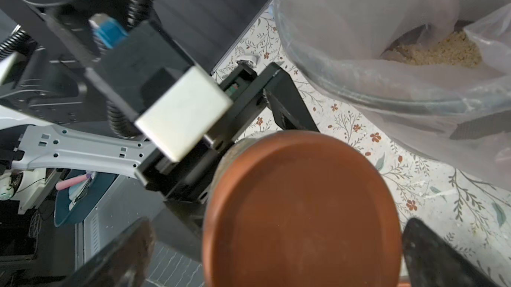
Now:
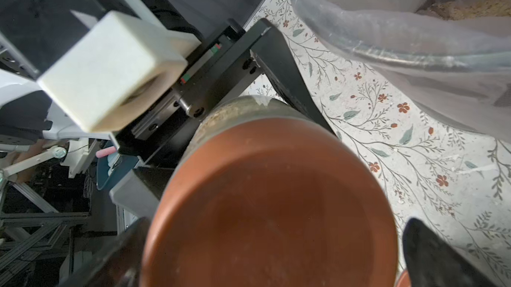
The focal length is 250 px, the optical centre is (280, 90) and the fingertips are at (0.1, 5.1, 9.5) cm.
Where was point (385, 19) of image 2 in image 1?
[363, 69]
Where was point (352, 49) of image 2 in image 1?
[338, 92]
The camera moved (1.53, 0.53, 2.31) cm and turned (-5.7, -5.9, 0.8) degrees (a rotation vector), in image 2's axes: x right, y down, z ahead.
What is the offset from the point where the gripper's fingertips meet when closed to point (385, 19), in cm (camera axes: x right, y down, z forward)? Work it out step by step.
In image 1: (363, 69)
Lens distortion: small, but non-square pixels can throw off triangulation
Estimated depth ≈ 13.1 cm
Right of the camera ≈ 5.5 cm
Down from the camera ≈ -3.5 cm
From the fingertips = (right, down, depth) − fingertips = (5.5, -3.5, 13.1) − (0.1, 5.1, 9.5) = (5.4, -8.6, 3.6) cm
Between the fingers? no
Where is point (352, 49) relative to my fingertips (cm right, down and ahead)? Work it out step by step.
In image 1: (338, 92)
Lens distortion: small, but non-square pixels can throw off triangulation
Estimated depth ≈ 14.1 cm
Right of the camera = (x − centre x) × depth ÷ focal length = (352 − 280) × 14.1 ÷ 250 = 4.1 cm
Down from the camera = (y − centre y) × depth ÷ focal length = (49 − 90) × 14.1 ÷ 250 = -2.3 cm
From the fingertips = (right, down, depth) − fingertips = (4.1, -2.3, 14.1) − (0.1, 5.1, 9.5) = (4.0, -7.4, 4.6) cm
Between the fingers? no
